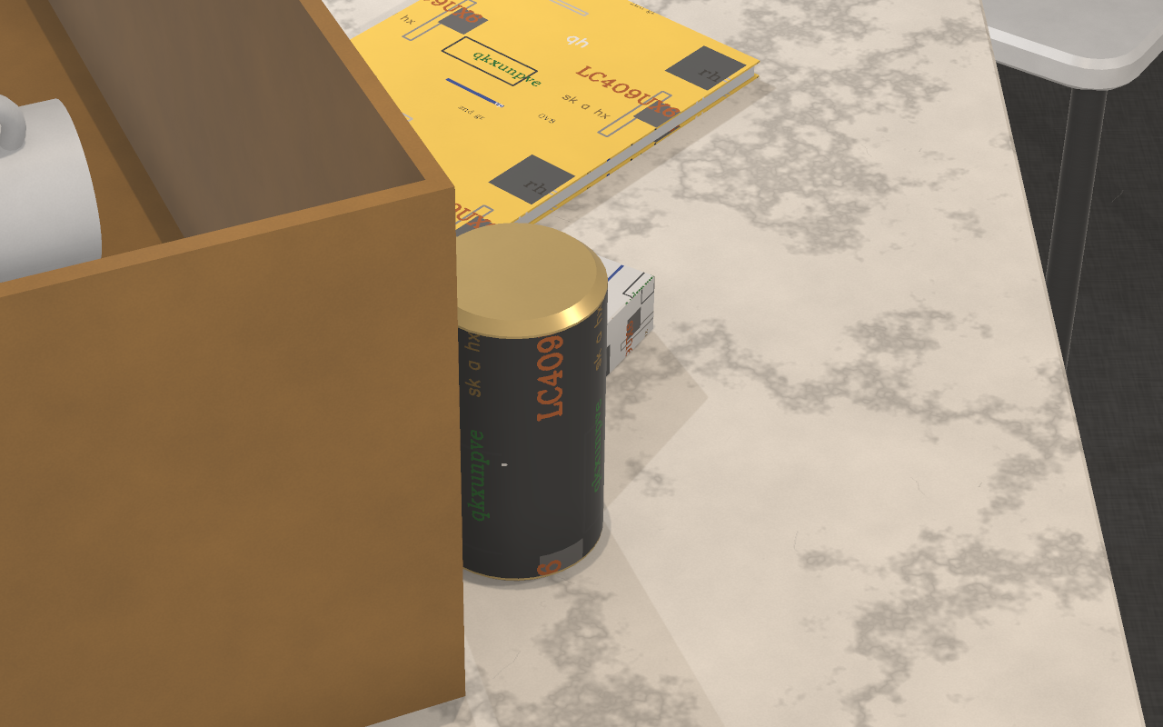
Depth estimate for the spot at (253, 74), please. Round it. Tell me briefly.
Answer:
The depth of the spot at (253, 74) is 105 cm.
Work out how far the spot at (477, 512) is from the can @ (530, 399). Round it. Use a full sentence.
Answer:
Measured point to point, the spot at (477, 512) and the can @ (530, 399) are 6 cm apart.
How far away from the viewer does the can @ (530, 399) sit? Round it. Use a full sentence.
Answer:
The camera sees the can @ (530, 399) at a depth of 101 cm.
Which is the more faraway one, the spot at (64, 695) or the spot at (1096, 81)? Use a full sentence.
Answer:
Between the spot at (64, 695) and the spot at (1096, 81), the object deeper in the scene is the spot at (1096, 81).
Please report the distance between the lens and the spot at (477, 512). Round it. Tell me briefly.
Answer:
The spot at (477, 512) sits 105 cm from the camera.
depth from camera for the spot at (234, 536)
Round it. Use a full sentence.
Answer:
In this image, the depth of the spot at (234, 536) is roughly 93 cm.
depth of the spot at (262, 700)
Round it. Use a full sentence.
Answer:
The z-distance from the camera to the spot at (262, 700) is 98 cm.
